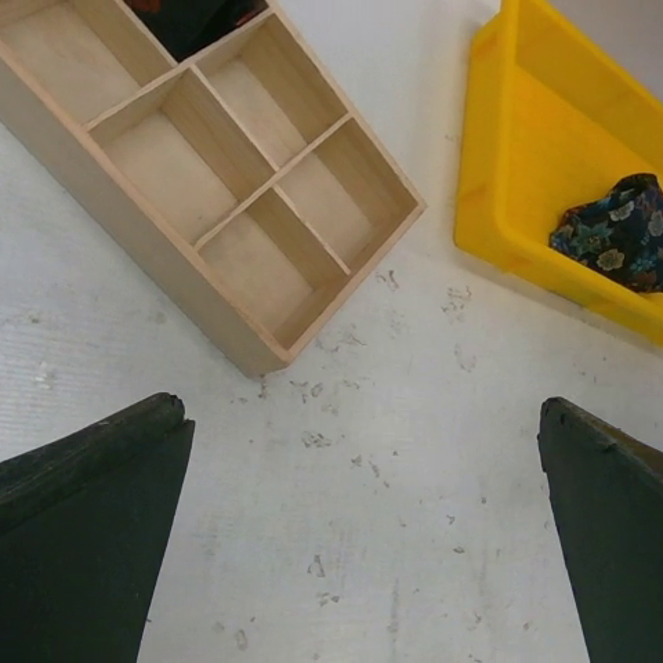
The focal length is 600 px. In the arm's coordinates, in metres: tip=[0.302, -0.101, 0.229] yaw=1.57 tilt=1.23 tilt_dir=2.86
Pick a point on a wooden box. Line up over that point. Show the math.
Wooden box: pixel (214, 152)
Where the gripper would land: (125, 449)
Gap right in the image ≈ 0.026 m
Gap up in the image ≈ 0.177 m
Image right, in the arm's axes = (cos(yaw), sin(yaw)) = (cos(1.57), sin(1.57)) = (0.001, 1.000)
Image up, in the arm's axes = (-sin(yaw), cos(yaw)) = (-1.000, 0.001)
Move = gap right × image right + gap up × image up = 0.026 × (0.001, 1.000) + 0.177 × (-1.000, 0.001) = (-0.177, 0.026) m
Goal = tip + move = (0.302, -0.101) + (-0.177, 0.026) = (0.125, -0.075) m
Length of the move = √((-0.177)² + 0.026²) = 0.179 m
Lined up already (within 0.02 m)? 0.179 ≥ 0.02, so no
